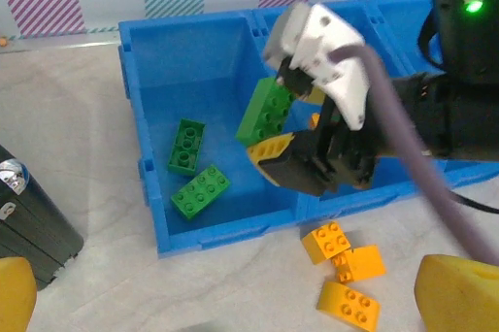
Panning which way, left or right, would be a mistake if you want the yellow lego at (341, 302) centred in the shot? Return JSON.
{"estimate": "left"}
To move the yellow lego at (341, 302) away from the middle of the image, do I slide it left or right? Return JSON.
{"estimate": "right"}
